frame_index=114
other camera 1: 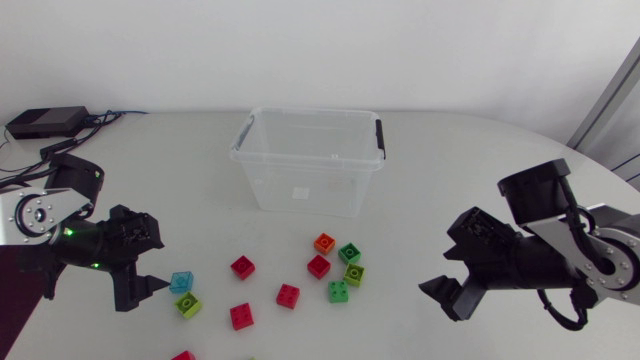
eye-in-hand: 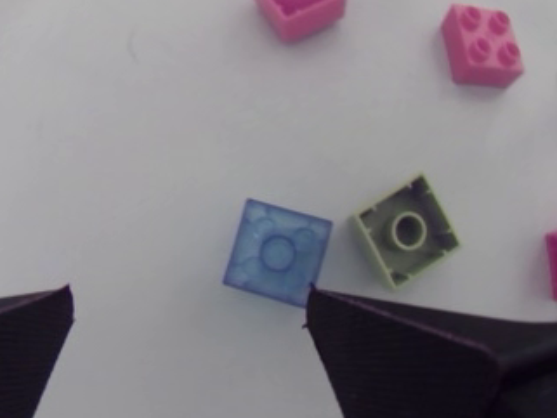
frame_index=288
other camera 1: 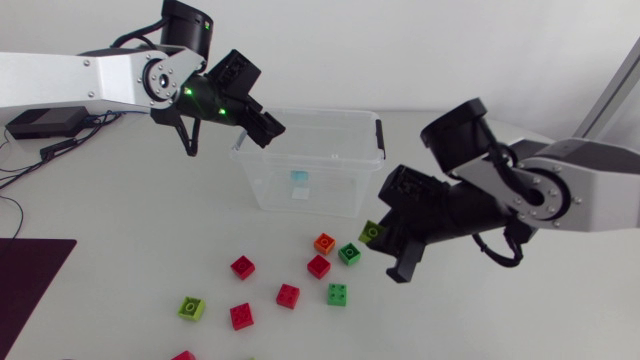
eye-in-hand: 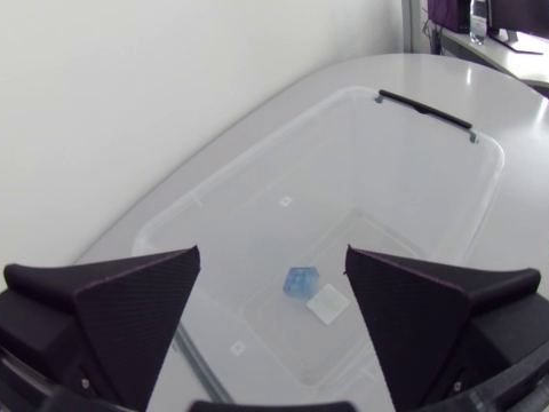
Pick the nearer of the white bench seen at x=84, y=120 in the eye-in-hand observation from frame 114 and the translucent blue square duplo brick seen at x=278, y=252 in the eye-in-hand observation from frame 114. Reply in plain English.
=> The translucent blue square duplo brick, by the look of it.
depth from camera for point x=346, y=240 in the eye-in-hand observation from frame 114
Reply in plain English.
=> 0.158 meters.
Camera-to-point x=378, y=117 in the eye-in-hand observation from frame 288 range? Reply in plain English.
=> Approximately 0.256 meters.
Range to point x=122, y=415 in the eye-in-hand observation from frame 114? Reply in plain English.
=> Approximately 0.151 meters.
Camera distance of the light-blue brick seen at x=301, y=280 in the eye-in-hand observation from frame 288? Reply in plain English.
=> That's 0.292 meters.
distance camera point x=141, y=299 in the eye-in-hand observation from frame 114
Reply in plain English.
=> 0.157 meters.
